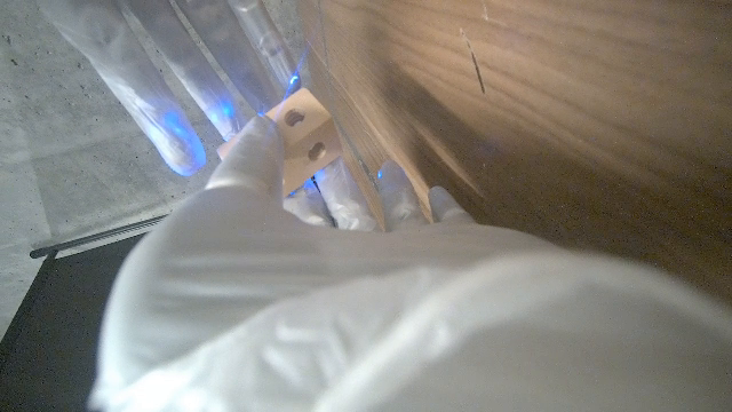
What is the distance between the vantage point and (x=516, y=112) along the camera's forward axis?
0.125 metres

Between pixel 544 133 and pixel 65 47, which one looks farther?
pixel 65 47

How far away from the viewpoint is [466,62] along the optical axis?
147 millimetres

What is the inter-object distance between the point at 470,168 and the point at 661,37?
9.8 centimetres

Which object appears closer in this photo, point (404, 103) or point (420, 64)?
point (420, 64)

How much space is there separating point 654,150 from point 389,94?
8.12 inches

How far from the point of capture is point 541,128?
4.54 inches

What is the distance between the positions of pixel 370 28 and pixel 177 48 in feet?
0.586

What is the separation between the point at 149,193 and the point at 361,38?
2.528ft

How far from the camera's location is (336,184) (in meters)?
0.133

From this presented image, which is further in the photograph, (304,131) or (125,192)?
(125,192)

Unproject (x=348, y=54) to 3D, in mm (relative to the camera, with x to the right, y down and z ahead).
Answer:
(-16, -194, 339)

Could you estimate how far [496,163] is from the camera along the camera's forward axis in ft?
0.479

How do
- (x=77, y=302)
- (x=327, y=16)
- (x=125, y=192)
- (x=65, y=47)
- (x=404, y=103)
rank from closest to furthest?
(x=404, y=103), (x=327, y=16), (x=65, y=47), (x=77, y=302), (x=125, y=192)

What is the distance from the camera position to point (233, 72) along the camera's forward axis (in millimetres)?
163

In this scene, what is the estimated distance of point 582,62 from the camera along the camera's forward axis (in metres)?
0.094

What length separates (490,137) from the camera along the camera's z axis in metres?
0.146

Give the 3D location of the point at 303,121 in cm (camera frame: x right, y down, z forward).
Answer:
(-2.9, -4.2, 12.9)

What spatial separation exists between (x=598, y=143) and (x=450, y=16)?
105mm

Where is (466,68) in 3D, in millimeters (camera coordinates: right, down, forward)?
(61, -78, 148)

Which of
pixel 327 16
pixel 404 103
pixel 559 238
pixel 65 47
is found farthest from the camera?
pixel 65 47

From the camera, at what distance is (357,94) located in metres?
0.347

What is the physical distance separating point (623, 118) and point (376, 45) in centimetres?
21.9
